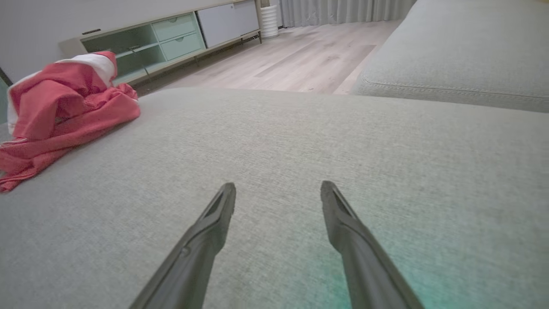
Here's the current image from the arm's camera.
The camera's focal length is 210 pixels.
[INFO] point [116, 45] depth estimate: 1.611 meters
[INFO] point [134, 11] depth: 1.773 meters
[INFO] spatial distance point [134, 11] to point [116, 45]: 0.435 meters
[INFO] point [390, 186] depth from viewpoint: 0.134 meters
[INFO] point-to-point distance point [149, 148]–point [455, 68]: 0.496 meters
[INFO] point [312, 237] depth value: 0.117 meters
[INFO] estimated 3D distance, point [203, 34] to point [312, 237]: 2.450 meters
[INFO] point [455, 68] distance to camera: 0.356 meters
